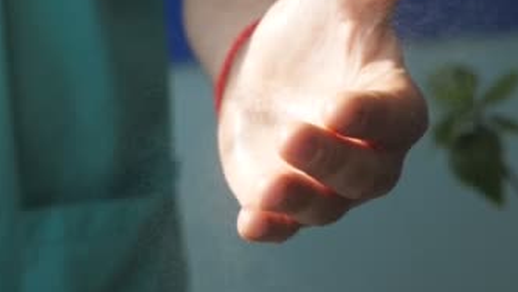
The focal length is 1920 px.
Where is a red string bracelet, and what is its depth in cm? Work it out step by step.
Location: (231, 62)
Edges: (214, 111), (256, 20)
Apparent span = √((256 − 214)² + (111 − 20)²) = 100 px
Physical span ≈ 5.6 cm
Depth = focal length × physical span ÷ apparent span = 1920 × 5.6 ÷ 100 = 107.5 cm
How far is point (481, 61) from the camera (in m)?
1.15
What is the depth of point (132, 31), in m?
1.34
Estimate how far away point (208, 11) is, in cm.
120.2
